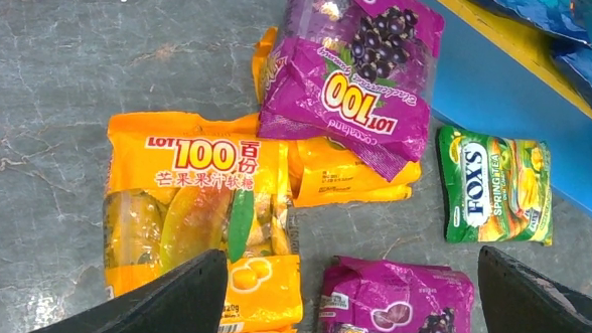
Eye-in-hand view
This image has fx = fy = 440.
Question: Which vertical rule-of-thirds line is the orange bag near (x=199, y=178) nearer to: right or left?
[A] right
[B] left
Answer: [B] left

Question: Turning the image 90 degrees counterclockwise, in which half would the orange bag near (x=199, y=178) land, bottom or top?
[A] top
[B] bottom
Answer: [B] bottom

